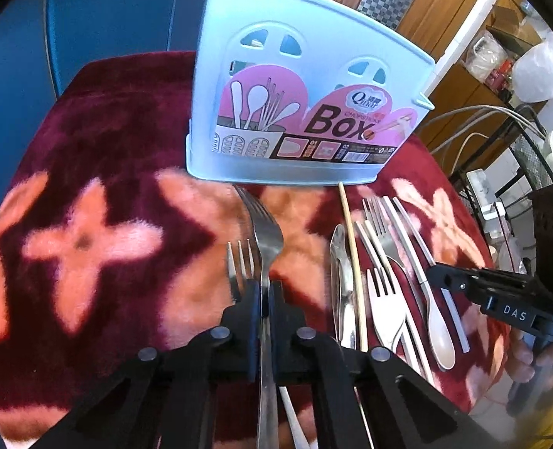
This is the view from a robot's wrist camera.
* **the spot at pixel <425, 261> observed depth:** 191 mm
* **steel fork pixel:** <266, 235>
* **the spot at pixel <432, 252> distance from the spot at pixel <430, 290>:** 57 mm
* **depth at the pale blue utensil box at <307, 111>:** 131 mm
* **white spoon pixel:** <437, 328>
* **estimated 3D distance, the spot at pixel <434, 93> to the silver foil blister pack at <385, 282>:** no silver foil blister pack in this image
